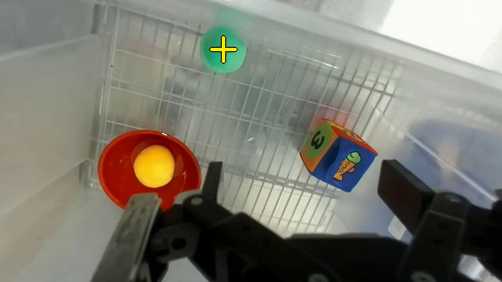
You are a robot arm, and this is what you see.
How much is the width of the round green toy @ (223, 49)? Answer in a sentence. The true width of the round green toy @ (223, 49) is 2.5 inches.
